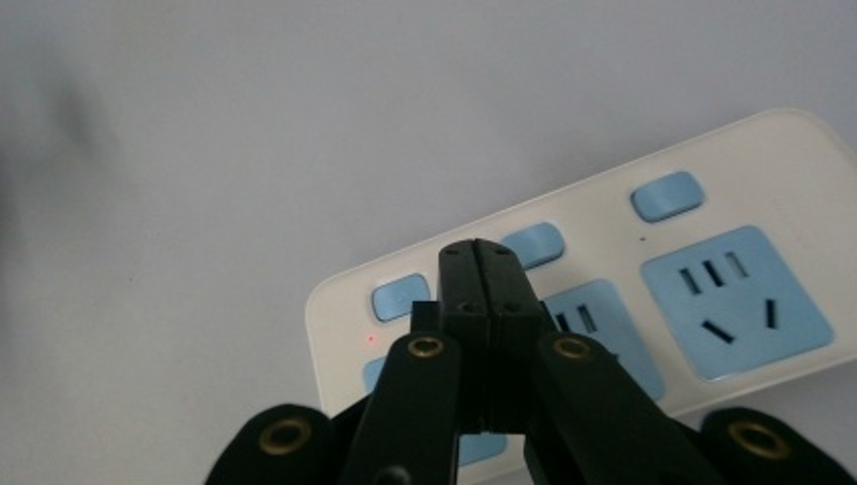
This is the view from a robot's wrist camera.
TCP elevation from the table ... 5 centimeters
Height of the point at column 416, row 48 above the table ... 0 centimeters
